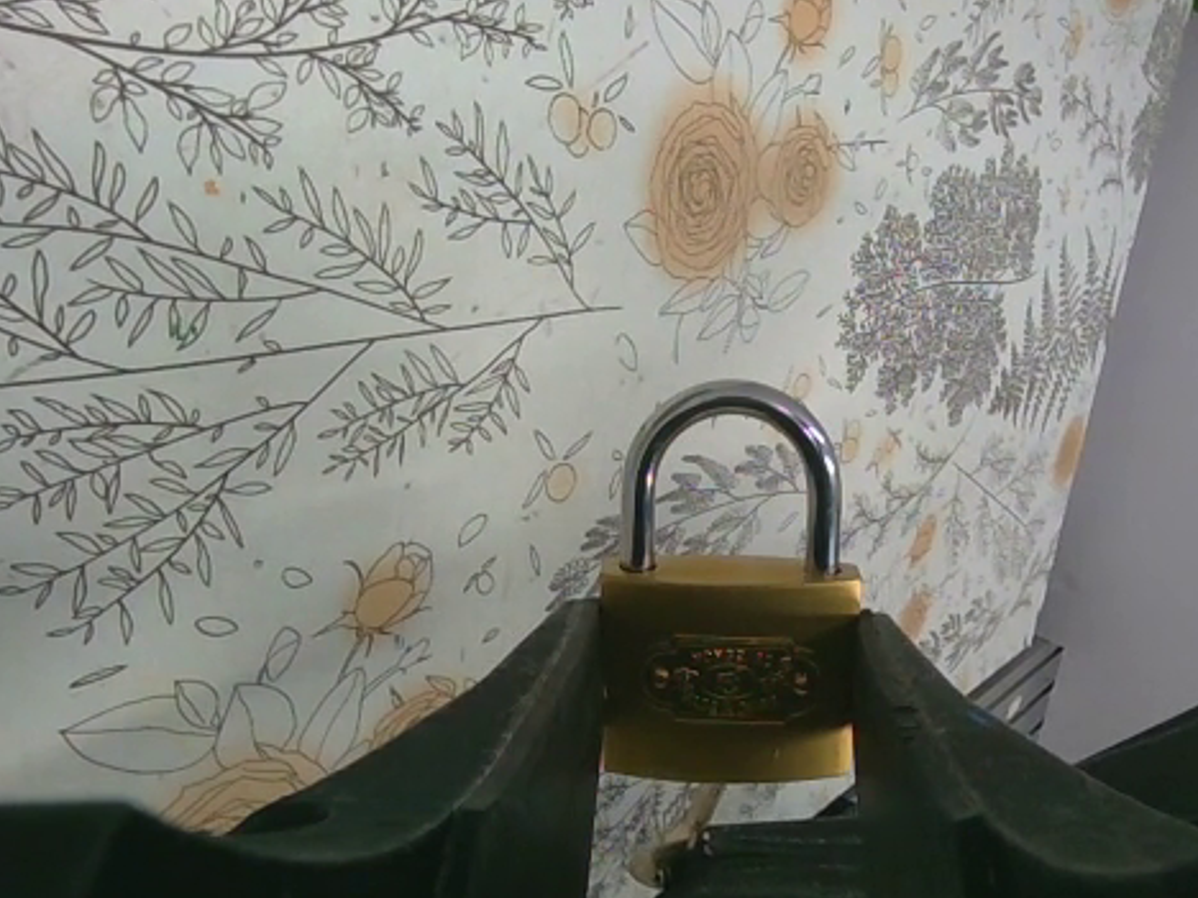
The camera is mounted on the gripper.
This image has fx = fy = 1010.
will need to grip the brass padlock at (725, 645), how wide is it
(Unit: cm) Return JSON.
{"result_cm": 3.5}
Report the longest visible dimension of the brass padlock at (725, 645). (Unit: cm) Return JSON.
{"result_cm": 5.5}
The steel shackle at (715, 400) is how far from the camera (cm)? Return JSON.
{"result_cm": 13.3}
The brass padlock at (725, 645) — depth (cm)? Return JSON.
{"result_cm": 13.8}
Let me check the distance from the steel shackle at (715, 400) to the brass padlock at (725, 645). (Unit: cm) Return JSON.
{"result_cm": 3.3}
